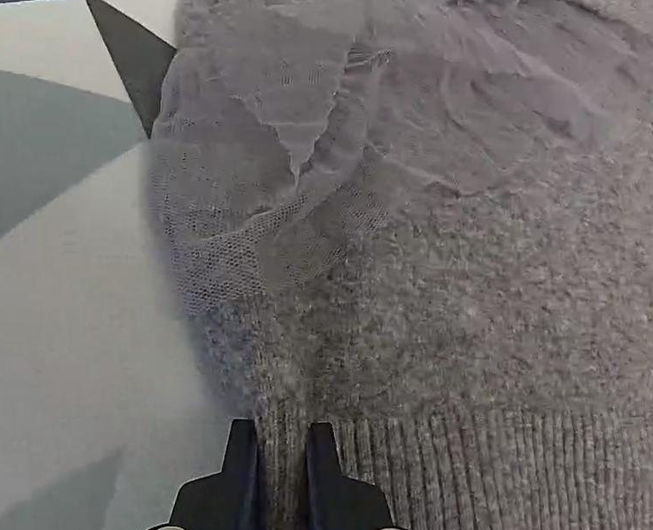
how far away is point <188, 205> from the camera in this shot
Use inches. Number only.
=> 5.6
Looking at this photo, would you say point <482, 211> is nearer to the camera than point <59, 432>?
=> No.
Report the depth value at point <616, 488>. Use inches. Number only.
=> 5.3
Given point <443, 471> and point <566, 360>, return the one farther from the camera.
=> point <566, 360>
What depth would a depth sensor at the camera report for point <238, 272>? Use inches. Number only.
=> 5.3
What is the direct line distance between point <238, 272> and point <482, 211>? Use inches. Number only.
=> 3.2
